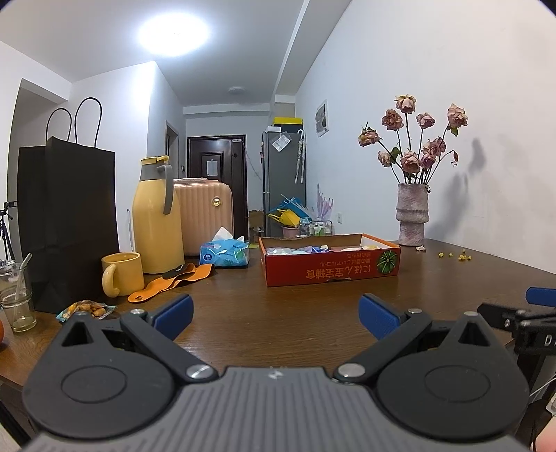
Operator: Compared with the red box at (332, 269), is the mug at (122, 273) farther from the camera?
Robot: No.
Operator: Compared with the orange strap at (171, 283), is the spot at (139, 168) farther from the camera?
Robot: Yes.
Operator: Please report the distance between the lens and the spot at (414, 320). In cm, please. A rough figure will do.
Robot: 9 cm.
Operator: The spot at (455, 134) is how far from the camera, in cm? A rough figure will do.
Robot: 71 cm.
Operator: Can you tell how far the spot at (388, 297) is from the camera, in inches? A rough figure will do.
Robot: 18 in.
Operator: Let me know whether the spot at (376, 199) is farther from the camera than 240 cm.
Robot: No.
